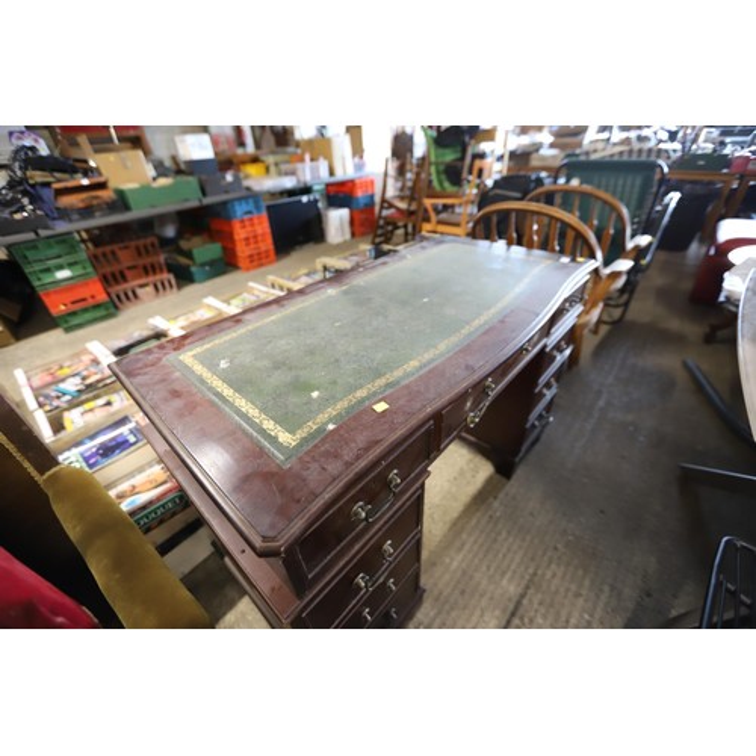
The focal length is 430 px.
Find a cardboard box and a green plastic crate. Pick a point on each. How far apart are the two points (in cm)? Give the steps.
Cardboard box: pixel (123, 168), depth ≈ 291.9 cm
Green plastic crate: pixel (161, 194), depth ≈ 292.7 cm
Difference in the image plane ≈ 30.9 cm
Depth difference = 292.7 - 291.9 = 0.8 cm
Straight-line distance = √(difference in the image plane² + depth difference²) = √(30.9² + 0.8²) = 30.9 cm
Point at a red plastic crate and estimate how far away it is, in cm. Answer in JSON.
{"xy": [124, 253], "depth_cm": 302.2}
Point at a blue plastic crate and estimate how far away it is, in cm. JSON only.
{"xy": [239, 207], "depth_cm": 341.6}
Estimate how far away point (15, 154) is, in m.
2.454
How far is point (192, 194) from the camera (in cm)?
307.9
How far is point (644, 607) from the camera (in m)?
1.468
